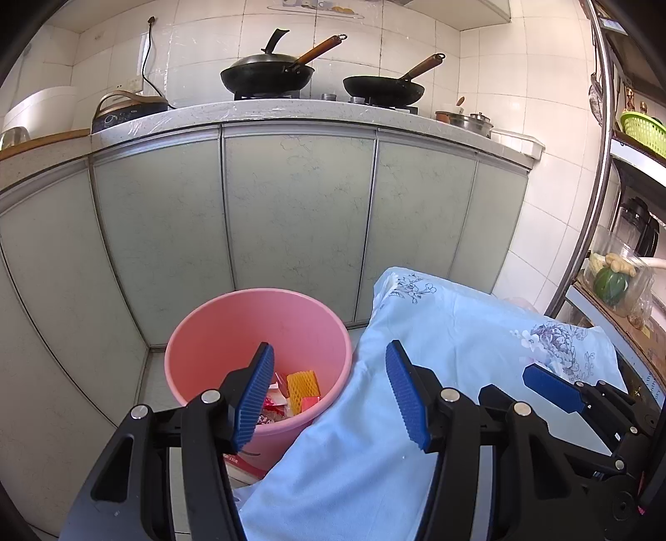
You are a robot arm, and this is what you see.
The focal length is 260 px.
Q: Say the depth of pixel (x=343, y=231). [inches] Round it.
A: Approx. 28 inches.
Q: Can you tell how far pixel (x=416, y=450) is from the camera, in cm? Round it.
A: Approx. 19 centimeters.
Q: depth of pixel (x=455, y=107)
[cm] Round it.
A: Approx. 95 centimeters.
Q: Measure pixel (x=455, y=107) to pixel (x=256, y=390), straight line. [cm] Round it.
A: Approx. 141 centimeters.
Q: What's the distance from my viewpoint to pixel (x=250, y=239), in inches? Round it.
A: Approx. 26 inches.
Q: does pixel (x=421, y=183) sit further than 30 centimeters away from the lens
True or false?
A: True.
